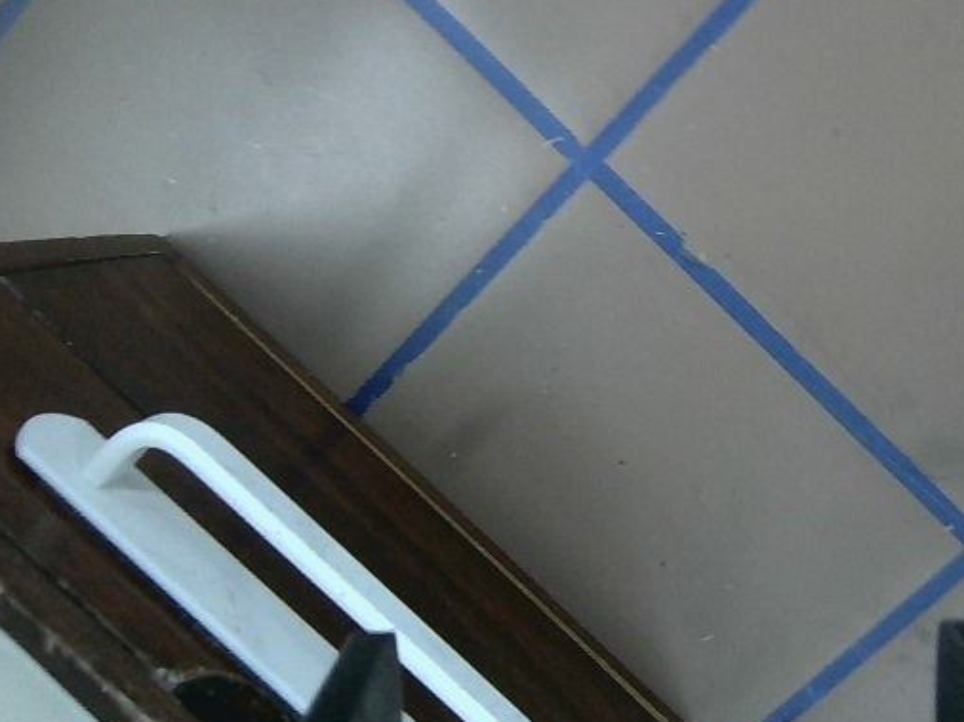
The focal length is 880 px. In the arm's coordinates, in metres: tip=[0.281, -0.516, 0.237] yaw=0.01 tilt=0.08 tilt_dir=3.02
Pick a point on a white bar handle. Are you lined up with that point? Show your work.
White bar handle: at (52, 441)
Going straight down, the gripper lands at: (672, 403)
Error right in the picture ≈ -0.173 m
Error up in the picture ≈ 0.021 m, ignoring height (the point only appears below the landing spot because of the viewpoint)
Picture right, in the arm's axes = (cos(yaw), sin(yaw)) = (cos(0.01), sin(0.01)) = (1.000, 0.010)
Picture up, in the arm's axes = (-sin(yaw), cos(yaw)) = (-0.010, 1.000)
Move = error right · picture right + error up · picture up = -0.173 · (1.000, 0.010) + 0.021 · (-0.010, 1.000) = (-0.173, 0.019) m
New position = tip + move = (0.281, -0.516) + (-0.173, 0.019) = (0.108, -0.497) m
Length of the move = √((-0.173)² + 0.019²) = 0.174 m
Lined up (within 0.02 m)? 0.174 ≥ 0.02, so no
